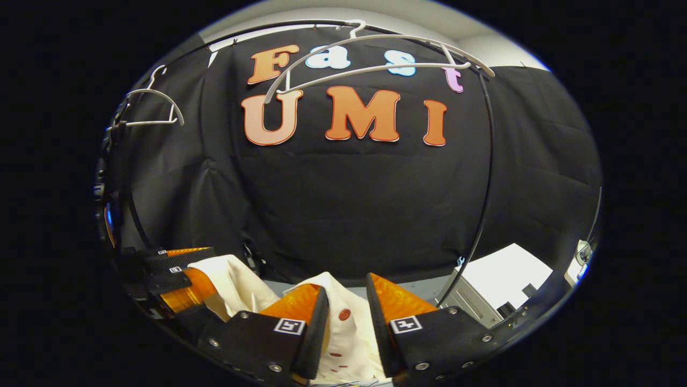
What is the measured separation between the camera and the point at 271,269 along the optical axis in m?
1.016

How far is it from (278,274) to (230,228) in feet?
1.727

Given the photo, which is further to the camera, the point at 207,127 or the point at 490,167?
the point at 207,127

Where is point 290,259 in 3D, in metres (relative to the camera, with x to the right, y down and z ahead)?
(-0.362, 0.468, 1.030)

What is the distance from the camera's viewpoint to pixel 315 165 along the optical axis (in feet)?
2.752

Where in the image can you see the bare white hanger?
[375,54]

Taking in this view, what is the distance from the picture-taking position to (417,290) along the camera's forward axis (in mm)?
1052

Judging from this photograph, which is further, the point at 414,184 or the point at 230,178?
the point at 414,184

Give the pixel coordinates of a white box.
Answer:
[504, 279]

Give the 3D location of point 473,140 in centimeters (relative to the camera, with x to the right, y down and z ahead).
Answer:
(92.3, -46.4, 91.6)

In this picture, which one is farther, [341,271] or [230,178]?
[341,271]

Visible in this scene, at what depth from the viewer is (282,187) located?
0.851 metres

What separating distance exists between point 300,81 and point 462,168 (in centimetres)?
115.2

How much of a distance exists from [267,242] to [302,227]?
0.856ft

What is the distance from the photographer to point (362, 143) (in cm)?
84.1

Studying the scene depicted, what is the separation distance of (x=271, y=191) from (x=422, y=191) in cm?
85.5

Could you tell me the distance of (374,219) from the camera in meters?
0.958

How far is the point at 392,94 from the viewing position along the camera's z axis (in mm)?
764

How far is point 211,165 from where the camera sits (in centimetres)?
67.1
